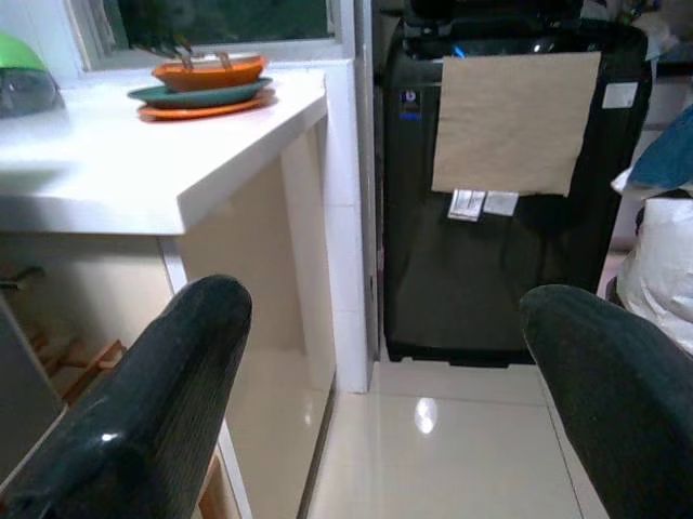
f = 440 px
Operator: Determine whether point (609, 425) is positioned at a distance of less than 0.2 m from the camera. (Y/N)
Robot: Y
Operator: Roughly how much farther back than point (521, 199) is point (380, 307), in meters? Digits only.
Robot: 0.210
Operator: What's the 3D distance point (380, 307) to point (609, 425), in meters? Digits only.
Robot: 1.148
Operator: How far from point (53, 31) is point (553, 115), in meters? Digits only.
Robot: 0.999
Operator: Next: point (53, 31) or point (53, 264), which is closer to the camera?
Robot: point (53, 264)
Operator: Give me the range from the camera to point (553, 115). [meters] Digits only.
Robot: 0.886
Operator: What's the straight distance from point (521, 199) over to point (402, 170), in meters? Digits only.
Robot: 0.279
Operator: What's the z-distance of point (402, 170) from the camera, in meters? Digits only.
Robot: 1.016
